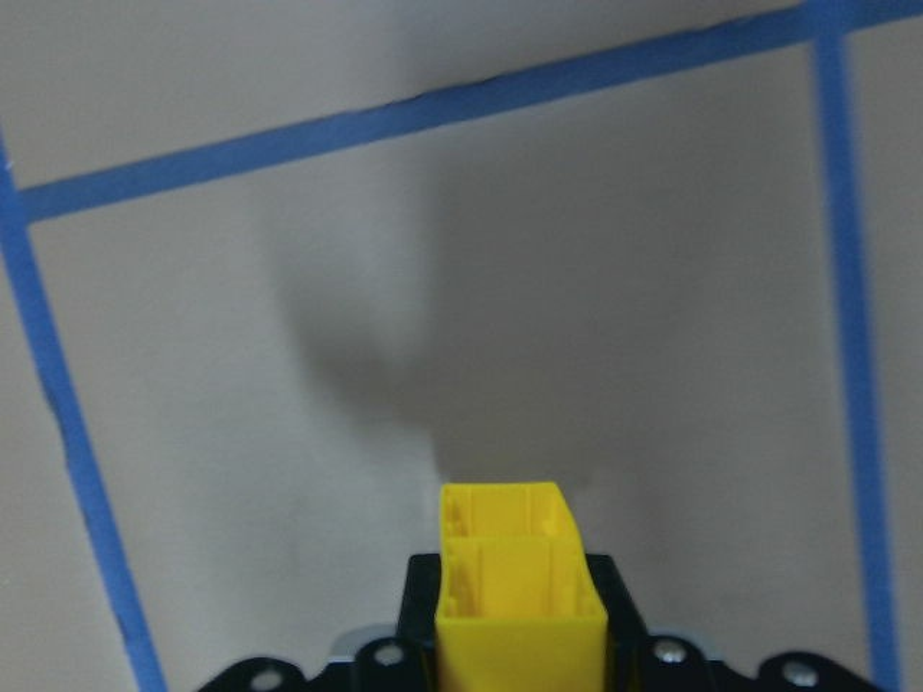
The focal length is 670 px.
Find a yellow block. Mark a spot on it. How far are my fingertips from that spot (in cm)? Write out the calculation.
Where the fingertips would meet: at (517, 587), depth ~ 16.0 cm
Yellow block: at (527, 591), depth ~ 14.3 cm
Ahead = object depth - fingertip depth = 14.3 - 16.0 = -1.7 cm
Right of the fingertips ~ 0.1 cm
Down from the fingertips ~ -0.6 cm
Straight-line distance = sqrt(ahead**2 + right**2 + down**2) = sqrt((-1.7)**2 + 0.1**2 + (-0.6)**2) = 1.8 cm
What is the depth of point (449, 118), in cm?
19.3
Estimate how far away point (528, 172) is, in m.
0.20
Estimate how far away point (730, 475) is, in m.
0.21
